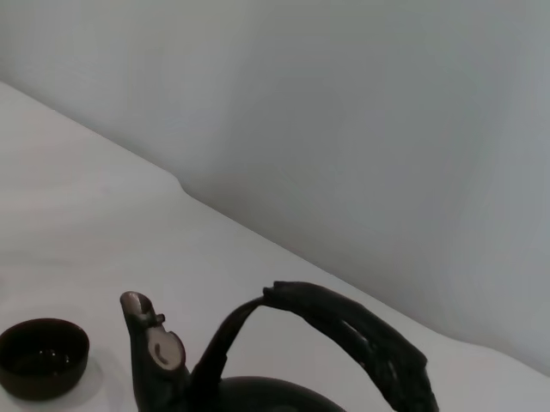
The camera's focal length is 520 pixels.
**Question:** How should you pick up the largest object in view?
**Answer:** Lift it by its top handle, keeping it level

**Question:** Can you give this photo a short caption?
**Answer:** Dark tea set on a white surface

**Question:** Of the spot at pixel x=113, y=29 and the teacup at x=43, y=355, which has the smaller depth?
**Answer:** teacup at x=43, y=355

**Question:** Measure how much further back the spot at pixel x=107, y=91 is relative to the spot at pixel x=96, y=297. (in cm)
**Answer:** 29.0

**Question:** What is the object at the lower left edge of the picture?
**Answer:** A small dark cup

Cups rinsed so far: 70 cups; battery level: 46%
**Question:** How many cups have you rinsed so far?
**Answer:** 70 cups

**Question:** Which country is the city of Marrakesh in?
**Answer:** Morocco

